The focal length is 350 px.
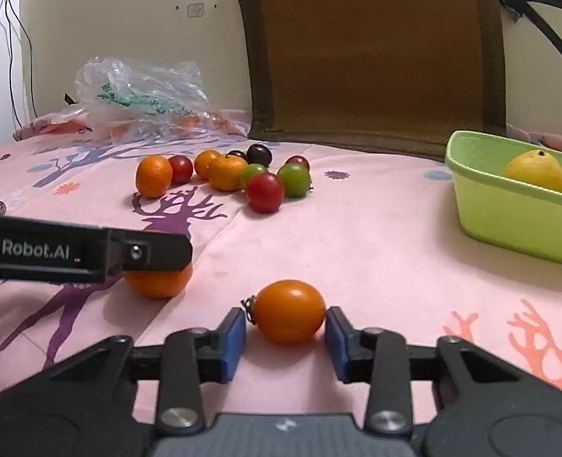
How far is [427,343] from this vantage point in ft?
0.505

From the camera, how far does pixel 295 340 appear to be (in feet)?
0.460

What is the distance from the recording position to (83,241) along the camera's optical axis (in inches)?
3.86

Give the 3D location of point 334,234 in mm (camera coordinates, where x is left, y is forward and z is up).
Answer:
(-37, 245, -4)

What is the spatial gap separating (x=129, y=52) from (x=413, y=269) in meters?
0.658

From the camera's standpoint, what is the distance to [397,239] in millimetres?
237

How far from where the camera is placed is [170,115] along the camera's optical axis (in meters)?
0.508

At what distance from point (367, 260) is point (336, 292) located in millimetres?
38

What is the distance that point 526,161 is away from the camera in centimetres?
23.6

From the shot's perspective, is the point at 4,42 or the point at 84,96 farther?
the point at 4,42

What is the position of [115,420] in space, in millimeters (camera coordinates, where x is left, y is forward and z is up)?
(29, 52, -34)

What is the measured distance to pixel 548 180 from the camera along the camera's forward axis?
220 millimetres

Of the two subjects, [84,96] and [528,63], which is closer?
[528,63]

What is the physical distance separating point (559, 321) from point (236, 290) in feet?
0.621

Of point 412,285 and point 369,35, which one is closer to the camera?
point 412,285

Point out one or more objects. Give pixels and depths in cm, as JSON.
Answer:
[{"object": "orange tomato", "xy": [290, 311], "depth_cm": 13.4}]

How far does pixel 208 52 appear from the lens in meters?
0.549

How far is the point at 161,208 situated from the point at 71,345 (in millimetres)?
155
